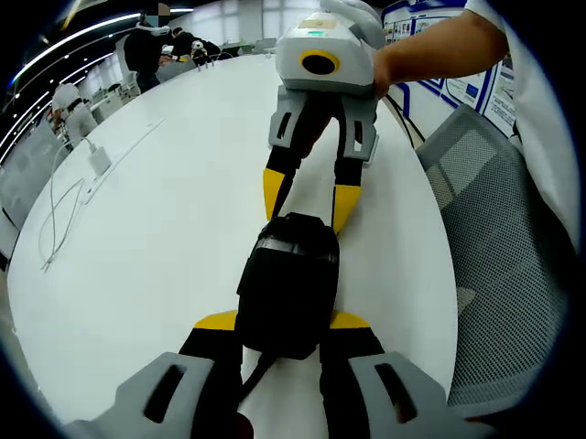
depth at the spot at pixel (x=197, y=171): 24.1cm
depth to the tape measure at (x=288, y=283): 7.8cm
straight-line distance the spot at pixel (x=210, y=203) to the tape measure at (x=288, y=283): 16.5cm
the spot at pixel (x=210, y=203) z distance from camera: 20.9cm
the spot at pixel (x=252, y=352) distance from viewpoint: 12.4cm
depth diff the spot at pixel (x=400, y=240) - the spot at pixel (x=149, y=353): 7.7cm
